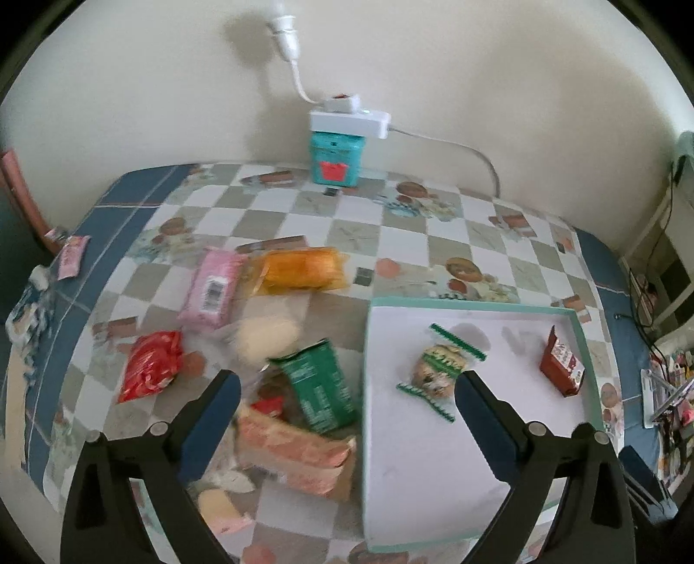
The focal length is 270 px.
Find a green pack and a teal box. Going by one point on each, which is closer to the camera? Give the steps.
Green pack: at (316, 378), depth ≈ 19.9 cm
Teal box: at (336, 153), depth ≈ 34.4 cm
Compare the depths: 19.9 < 34.4
Answer: green pack
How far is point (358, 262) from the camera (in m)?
0.32
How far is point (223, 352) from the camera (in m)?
0.24
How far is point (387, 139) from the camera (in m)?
0.39
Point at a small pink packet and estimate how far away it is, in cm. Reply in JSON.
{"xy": [213, 286], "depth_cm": 24.6}
